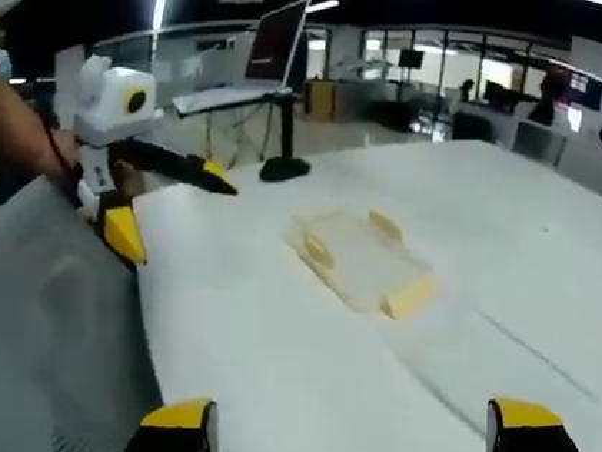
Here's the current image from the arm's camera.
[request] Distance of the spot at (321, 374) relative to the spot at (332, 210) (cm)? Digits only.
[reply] 27.1
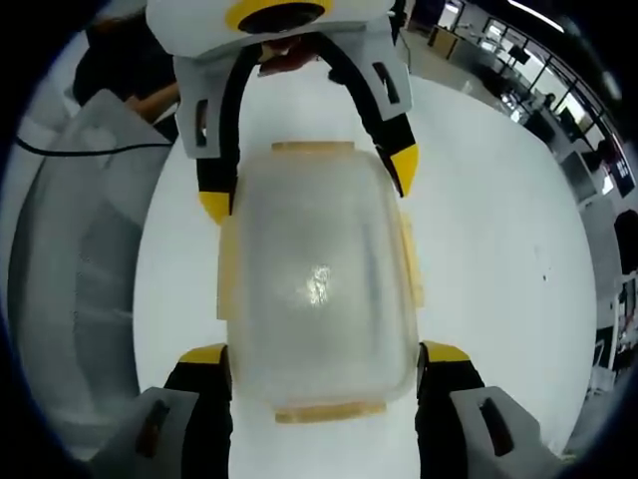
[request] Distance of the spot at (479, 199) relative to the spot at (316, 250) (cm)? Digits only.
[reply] 25.1
